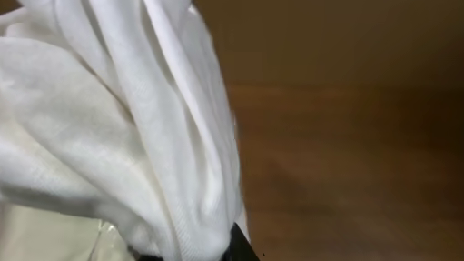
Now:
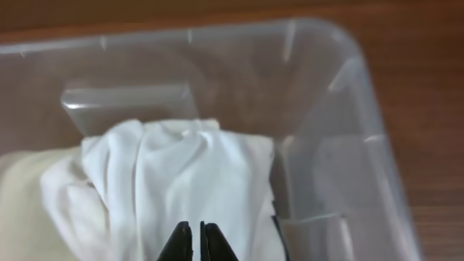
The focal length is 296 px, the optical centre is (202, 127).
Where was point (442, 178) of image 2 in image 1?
[304, 196]
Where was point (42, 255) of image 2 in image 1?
[54, 222]
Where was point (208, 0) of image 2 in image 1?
hidden
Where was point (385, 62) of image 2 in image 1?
[279, 122]
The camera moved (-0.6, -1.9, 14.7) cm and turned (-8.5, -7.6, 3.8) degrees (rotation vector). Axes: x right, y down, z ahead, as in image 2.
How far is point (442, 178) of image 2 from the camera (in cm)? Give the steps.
Match in image 1: (304, 196)
Lens distortion: small
Without the rotation = (304, 196) rotated by (8.5, 7.6, -3.8) degrees = (351, 145)
Disparity in x = 351 - 442 = -91 px
Pixels from centre = 351 - 202 = 149 px
Depth = (focal length * move right - pixels from centre * move ahead) / disparity = (296 * (-0.6) - 149 * 14.7) / (-91) = (-177.6 - 2190.3) / (-91) = -2367.9 / (-91) = 26.0 cm
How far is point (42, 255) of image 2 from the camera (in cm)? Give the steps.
Match in image 1: (54, 222)
Lens distortion: small
Without the rotation = (54, 222) rotated by (8.5, 7.6, -3.8) degrees = (109, 179)
Disparity in y = 179 - 255 = -76 px
Pixels from centre = 179 - 127 = 52 px
Depth = (focal length * move down - pixels from centre * move ahead) / disparity = (296 * (-1.9) - 52 * 14.7) / (-76) = (-562.4 - 764.4) / (-76) = -1326.8 / (-76) = 17.5 cm
